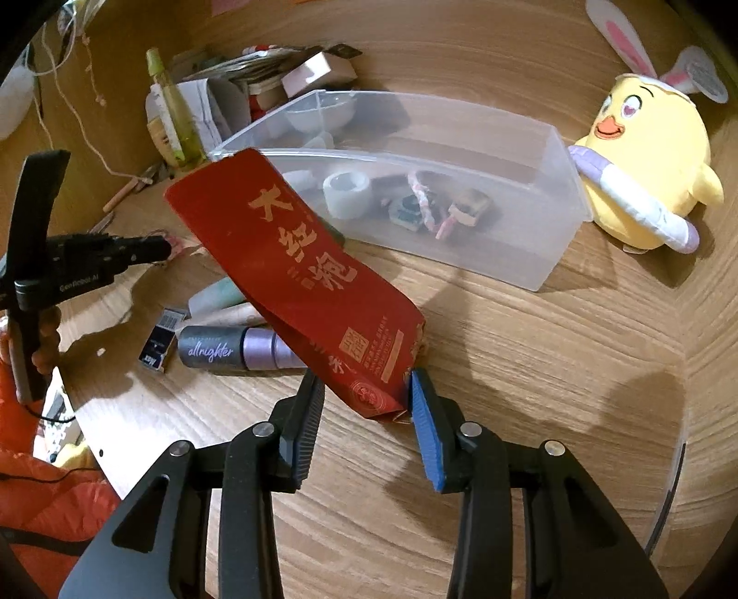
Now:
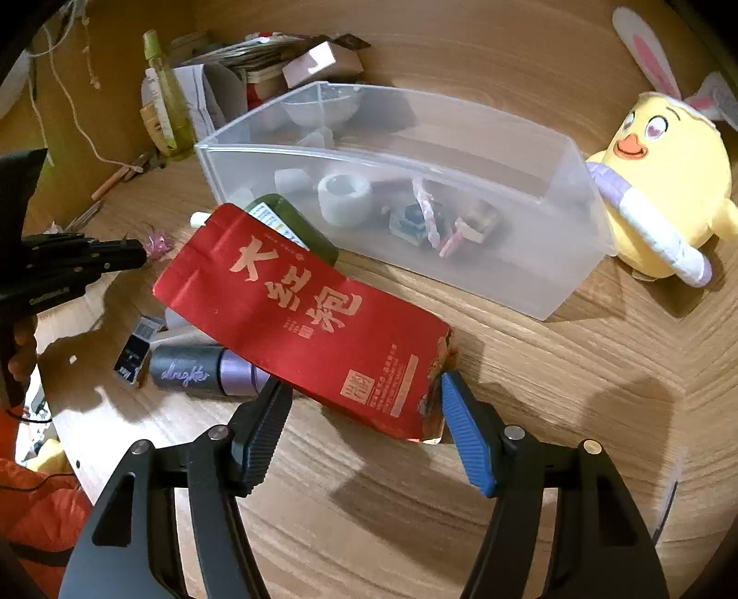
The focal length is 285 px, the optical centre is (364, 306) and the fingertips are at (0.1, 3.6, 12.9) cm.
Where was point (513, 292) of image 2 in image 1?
[505, 267]
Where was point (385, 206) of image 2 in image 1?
[384, 199]
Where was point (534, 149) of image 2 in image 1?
[520, 139]
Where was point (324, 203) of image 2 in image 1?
[330, 199]
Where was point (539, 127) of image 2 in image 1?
[523, 118]
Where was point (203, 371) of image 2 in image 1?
[227, 348]
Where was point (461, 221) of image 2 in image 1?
[454, 207]
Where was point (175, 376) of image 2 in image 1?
[201, 353]
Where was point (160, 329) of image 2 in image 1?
[184, 318]
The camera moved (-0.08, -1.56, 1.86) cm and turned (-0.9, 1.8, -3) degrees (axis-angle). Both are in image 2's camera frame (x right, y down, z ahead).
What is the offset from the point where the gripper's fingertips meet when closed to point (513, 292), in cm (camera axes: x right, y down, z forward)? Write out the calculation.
Same point in image 1: (505, 267)
Lens distortion: too large to triangulate
Depth ≈ 14.9 cm
Right of the camera ≈ 8.7 cm
Down from the camera ≈ -0.8 cm
Offset = (right, down, depth) − fingertips = (8.7, -0.8, 14.9) − (0.1, 3.6, 12.9) = (8.6, -4.4, 2.0) cm
Would the fingertips close on that exact spot? no
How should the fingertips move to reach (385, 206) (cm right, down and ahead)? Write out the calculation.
Same point in image 1: (384, 199)
Lens distortion: too large to triangulate
Depth ≈ 14.1 cm
Right of the camera ≈ 1.1 cm
Down from the camera ≈ -5.2 cm
Offset = (right, down, depth) − fingertips = (1.1, -5.2, 14.1) − (0.1, 3.6, 12.9) = (1.0, -8.8, 1.2) cm
Would the fingertips close on that exact spot? no
